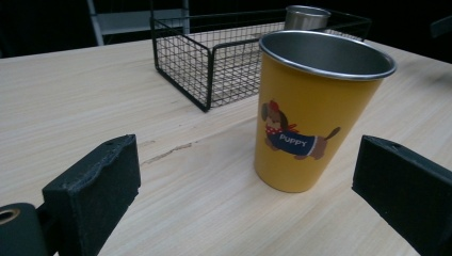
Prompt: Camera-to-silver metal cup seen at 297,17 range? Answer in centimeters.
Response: about 37.9 cm

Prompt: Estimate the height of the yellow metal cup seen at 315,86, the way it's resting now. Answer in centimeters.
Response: about 11.0 cm

